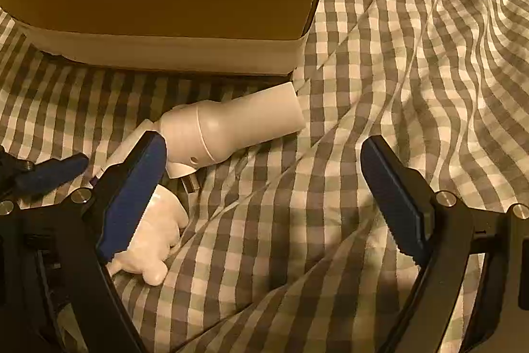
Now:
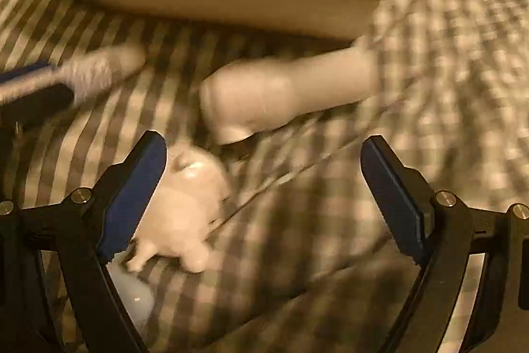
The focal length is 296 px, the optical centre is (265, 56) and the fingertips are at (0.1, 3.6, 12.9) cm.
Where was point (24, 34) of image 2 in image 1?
[4, 91]
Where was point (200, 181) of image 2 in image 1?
[159, 210]
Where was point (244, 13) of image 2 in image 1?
[184, 63]
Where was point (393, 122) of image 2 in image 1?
[326, 151]
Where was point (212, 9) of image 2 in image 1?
[157, 62]
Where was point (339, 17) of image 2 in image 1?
[268, 58]
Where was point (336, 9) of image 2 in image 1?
[264, 52]
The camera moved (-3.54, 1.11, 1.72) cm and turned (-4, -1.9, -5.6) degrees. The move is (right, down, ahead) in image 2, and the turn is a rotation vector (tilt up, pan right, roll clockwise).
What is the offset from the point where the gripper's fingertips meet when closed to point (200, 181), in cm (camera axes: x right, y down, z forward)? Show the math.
Same point in image 1: (159, 210)
Lens distortion: too large to triangulate
Depth: about 14.5 cm
Right of the camera: about -3.4 cm
Down from the camera: about 6.7 cm
From the fingertips = (right, down, depth) - fingertips = (-3.4, 6.7, 14.5) - (0.1, 3.6, 12.9) = (-3.5, 3.1, 1.6) cm
Between the fingers? no
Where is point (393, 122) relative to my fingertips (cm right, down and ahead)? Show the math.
Same point in image 1: (326, 151)
Lens distortion: too large to triangulate
Depth: about 14.9 cm
Right of the camera: about 7.1 cm
Down from the camera: about 3.7 cm
From the fingertips = (right, down, depth) - fingertips = (7.1, 3.7, 14.9) - (0.1, 3.6, 12.9) = (7.0, 0.1, 2.0) cm
Between the fingers? no
